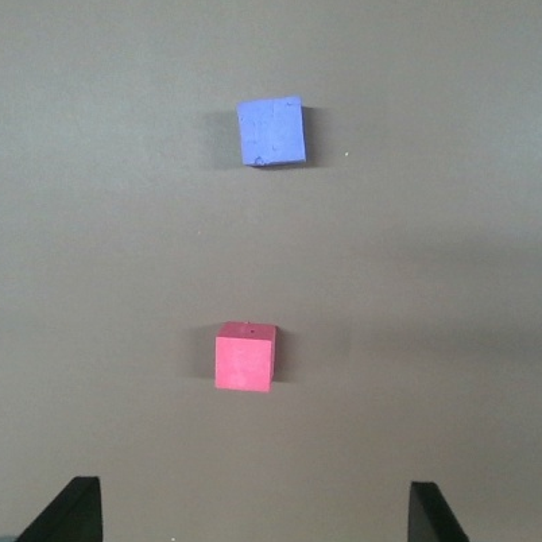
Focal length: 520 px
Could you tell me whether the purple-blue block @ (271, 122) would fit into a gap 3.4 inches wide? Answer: yes
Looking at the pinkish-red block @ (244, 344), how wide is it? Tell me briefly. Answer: Something like 2.4 inches.
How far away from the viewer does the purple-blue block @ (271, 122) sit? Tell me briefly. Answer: Looks like 19.7 inches.
